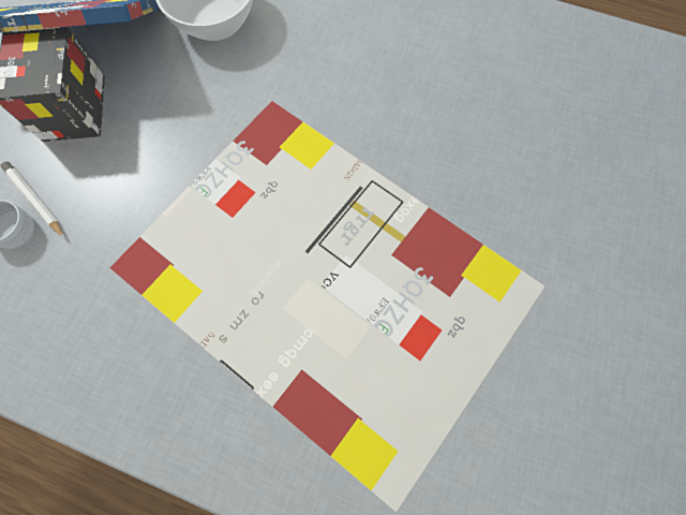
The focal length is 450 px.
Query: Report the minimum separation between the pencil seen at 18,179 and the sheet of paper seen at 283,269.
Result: 4.7 cm.
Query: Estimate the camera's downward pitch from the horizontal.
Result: 72 deg.
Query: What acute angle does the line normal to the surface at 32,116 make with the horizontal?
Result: 0 deg.
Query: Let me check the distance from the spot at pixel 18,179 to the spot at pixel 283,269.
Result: 24.9 cm.
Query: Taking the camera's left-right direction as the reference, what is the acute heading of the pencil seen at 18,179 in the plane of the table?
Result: 46 deg.
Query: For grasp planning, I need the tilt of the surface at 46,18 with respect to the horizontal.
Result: 52 deg.
